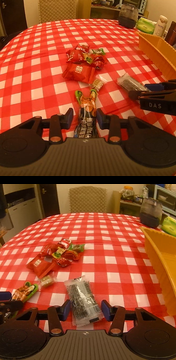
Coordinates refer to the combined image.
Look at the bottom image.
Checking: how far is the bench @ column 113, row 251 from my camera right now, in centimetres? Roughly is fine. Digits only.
27
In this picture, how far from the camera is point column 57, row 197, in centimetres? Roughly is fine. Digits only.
226
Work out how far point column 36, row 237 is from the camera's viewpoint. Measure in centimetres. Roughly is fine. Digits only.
37
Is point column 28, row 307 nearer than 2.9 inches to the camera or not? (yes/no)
no
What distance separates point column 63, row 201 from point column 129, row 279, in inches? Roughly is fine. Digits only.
56
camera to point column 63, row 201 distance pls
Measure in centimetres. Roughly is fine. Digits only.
113
